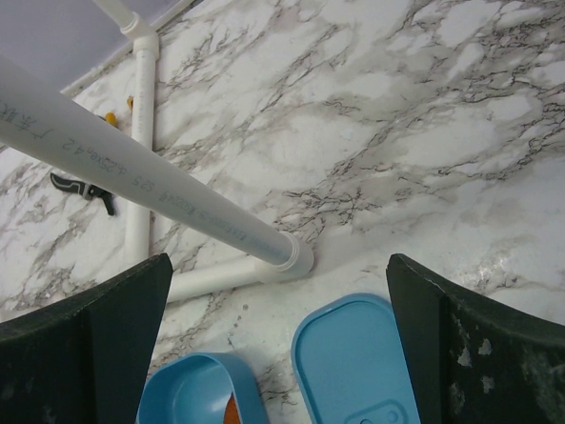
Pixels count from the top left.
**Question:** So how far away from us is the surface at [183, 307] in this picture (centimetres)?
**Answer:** 38.7

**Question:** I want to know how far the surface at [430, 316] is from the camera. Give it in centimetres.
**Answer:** 10.1

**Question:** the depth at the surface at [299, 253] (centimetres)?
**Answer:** 30.1

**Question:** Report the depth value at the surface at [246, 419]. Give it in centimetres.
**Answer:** 28.4

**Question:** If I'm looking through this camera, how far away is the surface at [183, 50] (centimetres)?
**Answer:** 51.5

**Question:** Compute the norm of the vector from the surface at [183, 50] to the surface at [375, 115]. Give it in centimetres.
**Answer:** 30.4

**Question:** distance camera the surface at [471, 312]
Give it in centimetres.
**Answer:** 8.3

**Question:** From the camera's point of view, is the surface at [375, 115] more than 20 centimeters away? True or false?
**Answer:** true

